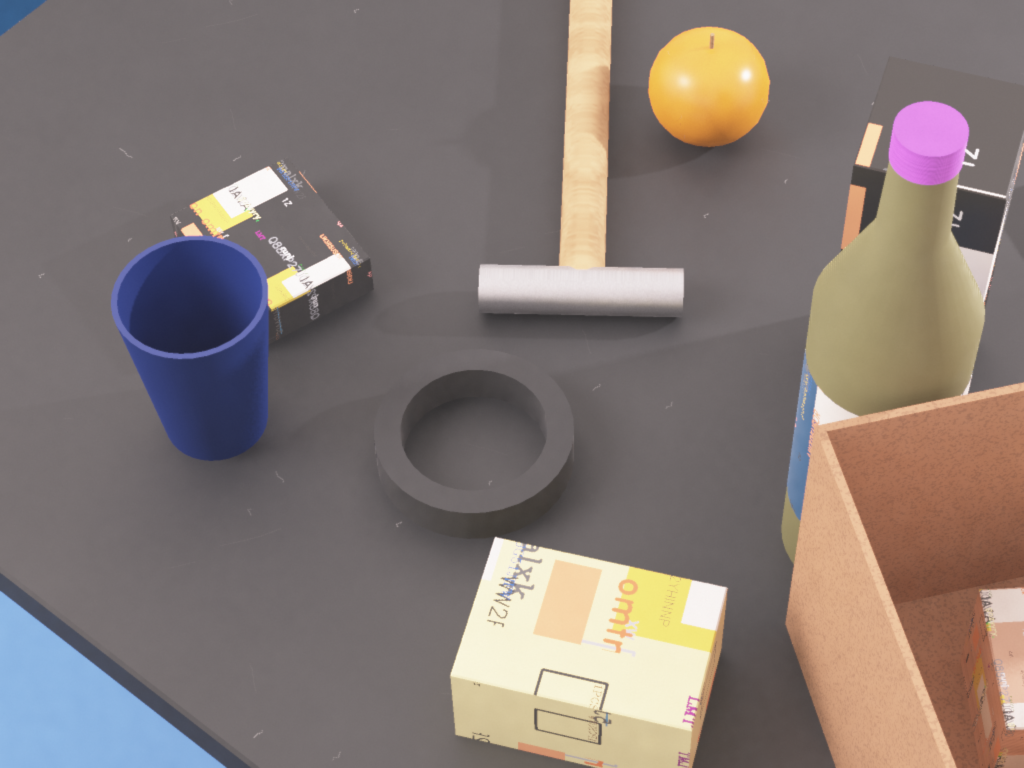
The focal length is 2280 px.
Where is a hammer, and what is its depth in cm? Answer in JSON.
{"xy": [584, 206], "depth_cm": 125.9}
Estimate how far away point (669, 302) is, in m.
1.225
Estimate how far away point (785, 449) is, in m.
1.191
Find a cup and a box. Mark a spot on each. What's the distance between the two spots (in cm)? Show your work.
Cup: pixel (195, 317), depth ≈ 118.7 cm
Box: pixel (285, 243), depth ≈ 124.3 cm
Difference across the image ≈ 5.9 cm
Depth difference = 124.3 − 118.7 = 5.6 cm
Straight-line distance = √(difference across the image² + depth difference²) = √(5.9² + 5.6²) = 8.1 cm
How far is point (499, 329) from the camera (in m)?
1.242
